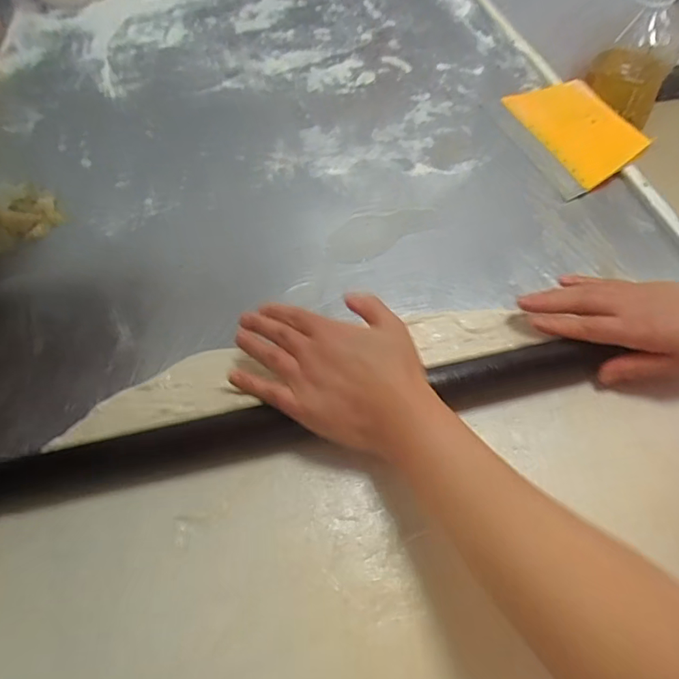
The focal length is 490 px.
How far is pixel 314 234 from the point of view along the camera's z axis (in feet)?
1.665

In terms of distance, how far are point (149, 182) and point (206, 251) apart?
12.6cm

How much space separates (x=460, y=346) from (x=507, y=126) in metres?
0.344

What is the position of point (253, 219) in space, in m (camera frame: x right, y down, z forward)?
(-0.090, -0.126, 0.520)

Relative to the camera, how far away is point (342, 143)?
595mm

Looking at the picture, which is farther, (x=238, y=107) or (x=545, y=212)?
(x=238, y=107)

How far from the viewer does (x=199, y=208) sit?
1.749 feet

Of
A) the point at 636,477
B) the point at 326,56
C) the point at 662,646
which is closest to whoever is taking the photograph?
the point at 662,646

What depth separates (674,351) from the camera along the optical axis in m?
0.379

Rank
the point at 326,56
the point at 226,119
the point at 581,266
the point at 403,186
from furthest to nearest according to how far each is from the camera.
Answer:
the point at 326,56
the point at 226,119
the point at 403,186
the point at 581,266

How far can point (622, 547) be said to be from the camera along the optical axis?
247 mm

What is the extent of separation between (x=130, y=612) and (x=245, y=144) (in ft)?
1.599

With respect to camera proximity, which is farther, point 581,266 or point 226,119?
point 226,119

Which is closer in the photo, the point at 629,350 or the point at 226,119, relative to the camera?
the point at 629,350

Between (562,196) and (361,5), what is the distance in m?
0.513

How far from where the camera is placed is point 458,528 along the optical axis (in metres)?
0.278

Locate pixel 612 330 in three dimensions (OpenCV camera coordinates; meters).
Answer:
(0.215, -0.007, 0.389)

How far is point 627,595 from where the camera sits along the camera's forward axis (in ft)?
0.751

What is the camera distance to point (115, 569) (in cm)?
33.8

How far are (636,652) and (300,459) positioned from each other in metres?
0.232

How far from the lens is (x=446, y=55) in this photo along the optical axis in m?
0.718

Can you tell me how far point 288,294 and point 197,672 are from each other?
0.305 meters

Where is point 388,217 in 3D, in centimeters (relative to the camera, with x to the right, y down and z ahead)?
(5.2, -13.0, 52.4)
